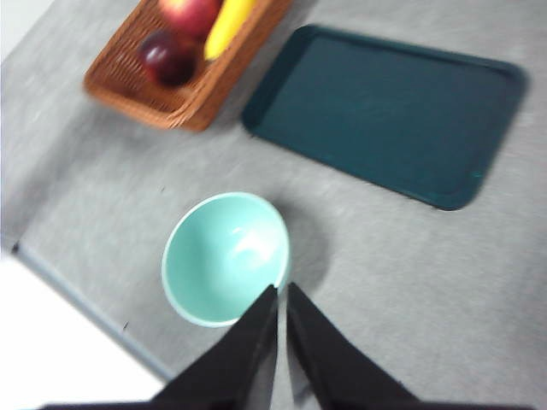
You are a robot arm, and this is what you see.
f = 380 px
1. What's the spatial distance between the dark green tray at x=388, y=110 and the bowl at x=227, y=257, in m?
0.224 metres
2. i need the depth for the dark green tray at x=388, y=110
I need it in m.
0.398 metres
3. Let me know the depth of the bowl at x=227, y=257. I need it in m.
0.393 metres
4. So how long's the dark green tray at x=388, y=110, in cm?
27.0 centimetres
